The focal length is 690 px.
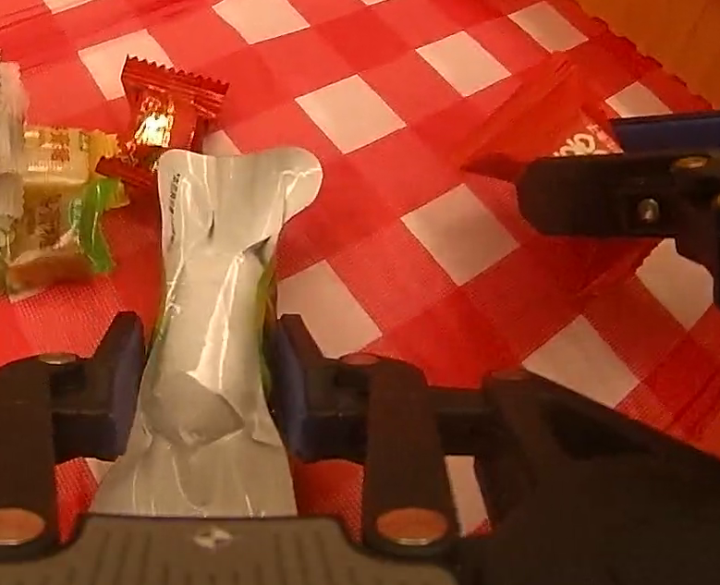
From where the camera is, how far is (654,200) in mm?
136

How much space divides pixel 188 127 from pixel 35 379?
11.3cm

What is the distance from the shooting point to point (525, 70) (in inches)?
9.97

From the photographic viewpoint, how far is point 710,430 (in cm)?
18.7

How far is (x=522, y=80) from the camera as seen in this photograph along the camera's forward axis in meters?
0.249

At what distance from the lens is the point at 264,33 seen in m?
0.236

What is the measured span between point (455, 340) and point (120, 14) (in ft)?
0.547

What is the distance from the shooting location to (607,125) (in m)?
0.175

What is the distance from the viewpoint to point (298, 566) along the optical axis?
0.061 metres

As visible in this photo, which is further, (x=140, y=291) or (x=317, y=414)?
(x=140, y=291)

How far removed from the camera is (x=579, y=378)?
189mm

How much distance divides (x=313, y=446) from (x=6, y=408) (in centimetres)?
4.5

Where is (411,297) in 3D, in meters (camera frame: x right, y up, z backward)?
(0.015, -0.001, -0.193)

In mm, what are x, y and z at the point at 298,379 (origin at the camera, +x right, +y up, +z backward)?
(-10, -14, -113)

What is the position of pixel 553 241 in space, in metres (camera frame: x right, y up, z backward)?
(0.061, 0.014, -0.212)

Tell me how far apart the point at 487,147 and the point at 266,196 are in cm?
5.9

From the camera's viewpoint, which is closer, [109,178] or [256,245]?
[256,245]

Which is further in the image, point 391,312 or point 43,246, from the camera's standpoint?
point 391,312

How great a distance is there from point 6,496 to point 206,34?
20.4 cm

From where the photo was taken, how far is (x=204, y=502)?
12.3cm

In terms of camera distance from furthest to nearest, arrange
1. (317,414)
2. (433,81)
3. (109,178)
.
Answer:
(433,81) → (109,178) → (317,414)

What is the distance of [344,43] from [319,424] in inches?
6.96

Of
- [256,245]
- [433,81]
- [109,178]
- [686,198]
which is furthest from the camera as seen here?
[433,81]
